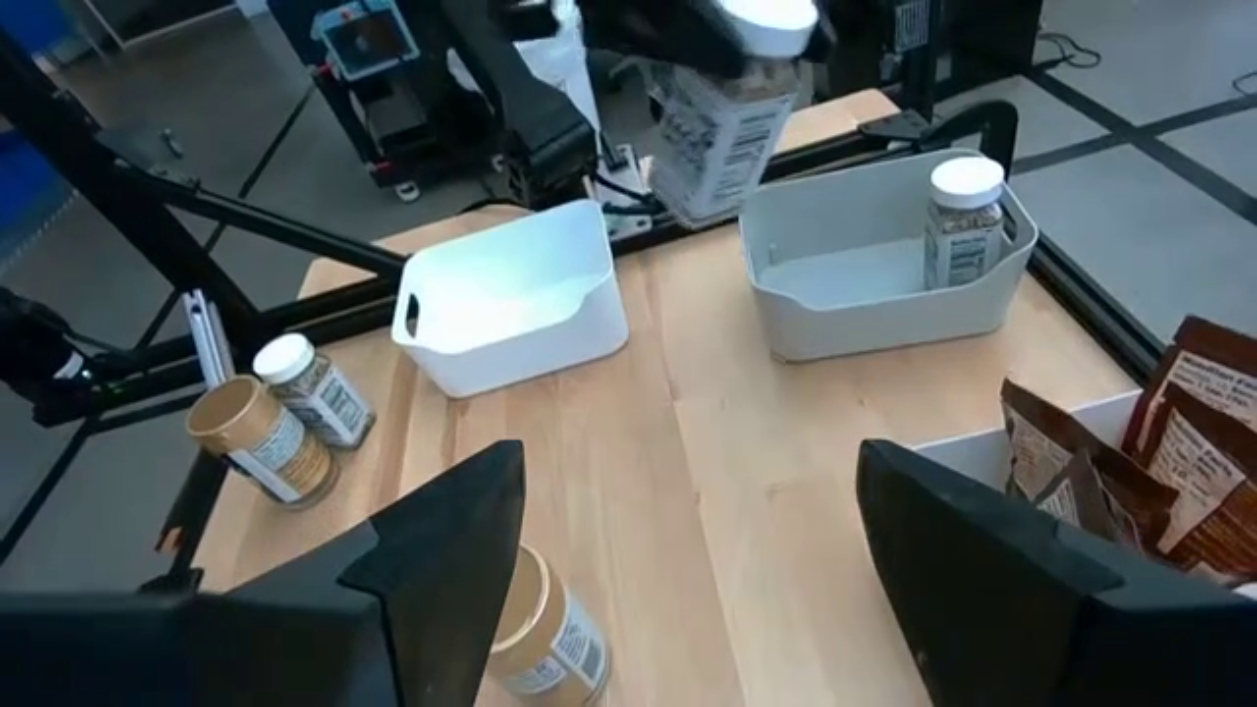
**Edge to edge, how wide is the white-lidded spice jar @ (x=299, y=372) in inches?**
1.8

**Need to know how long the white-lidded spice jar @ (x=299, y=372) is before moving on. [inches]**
4.4

